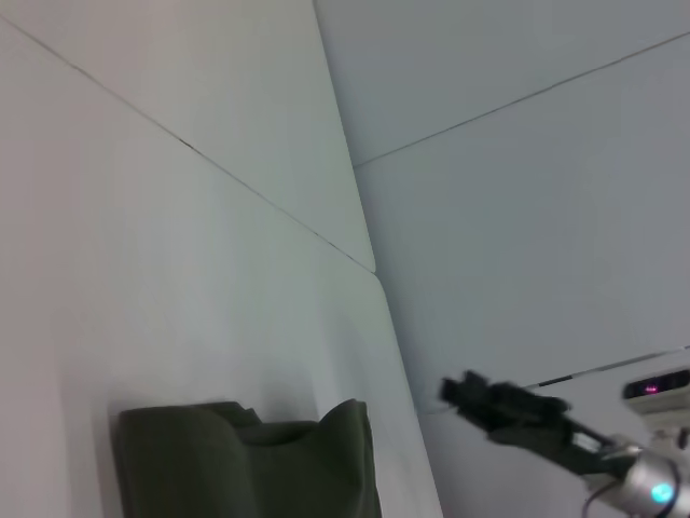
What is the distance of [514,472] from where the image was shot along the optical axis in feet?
2.73

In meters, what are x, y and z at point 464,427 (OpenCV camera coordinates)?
(0.165, 0.215, 0.865)

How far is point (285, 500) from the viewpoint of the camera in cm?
38.8

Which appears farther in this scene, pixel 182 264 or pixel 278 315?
pixel 278 315

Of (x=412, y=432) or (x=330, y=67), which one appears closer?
(x=412, y=432)

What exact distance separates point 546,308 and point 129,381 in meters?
0.63

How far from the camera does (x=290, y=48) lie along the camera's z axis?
34.25 inches

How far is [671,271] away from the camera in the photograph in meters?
0.80

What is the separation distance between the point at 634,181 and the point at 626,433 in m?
0.31

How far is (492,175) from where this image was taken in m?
0.91

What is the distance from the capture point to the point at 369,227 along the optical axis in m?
0.97

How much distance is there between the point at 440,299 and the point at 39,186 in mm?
653

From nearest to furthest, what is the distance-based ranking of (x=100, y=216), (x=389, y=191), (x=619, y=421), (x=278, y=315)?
(x=100, y=216) → (x=278, y=315) → (x=619, y=421) → (x=389, y=191)

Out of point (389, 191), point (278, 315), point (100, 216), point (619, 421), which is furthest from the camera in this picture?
point (389, 191)

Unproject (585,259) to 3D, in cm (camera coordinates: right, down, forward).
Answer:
(31.6, -0.5, 84.4)

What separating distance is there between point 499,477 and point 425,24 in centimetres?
65.4

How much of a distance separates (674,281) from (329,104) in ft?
1.71

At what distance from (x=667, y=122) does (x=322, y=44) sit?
51.8cm

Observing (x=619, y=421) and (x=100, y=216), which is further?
(x=619, y=421)

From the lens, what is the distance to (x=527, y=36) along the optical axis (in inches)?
36.58

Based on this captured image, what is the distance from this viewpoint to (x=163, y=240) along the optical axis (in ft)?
1.38

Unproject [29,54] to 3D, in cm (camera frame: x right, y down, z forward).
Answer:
(-16.6, -11.3, 35.8)

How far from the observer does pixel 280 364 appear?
52.7 cm
